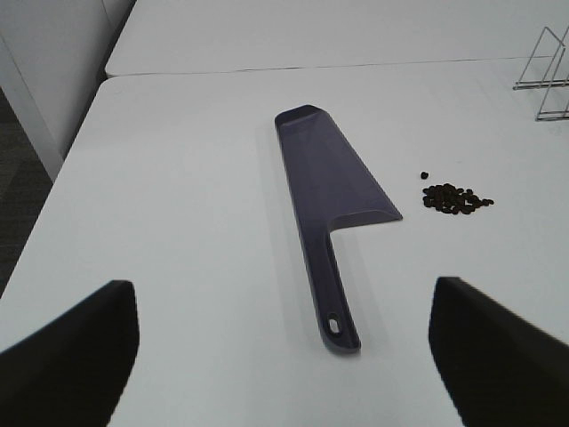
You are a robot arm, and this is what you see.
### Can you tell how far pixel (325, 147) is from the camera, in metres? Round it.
About 0.57m.

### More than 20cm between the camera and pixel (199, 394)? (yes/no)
Yes.

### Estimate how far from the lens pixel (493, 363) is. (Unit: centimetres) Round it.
I'd say 9cm.

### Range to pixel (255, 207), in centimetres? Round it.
Close to 50cm.

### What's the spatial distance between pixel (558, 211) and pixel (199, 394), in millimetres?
Roughly 417mm in a straight line.

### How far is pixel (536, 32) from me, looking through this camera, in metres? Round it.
0.77m or so.

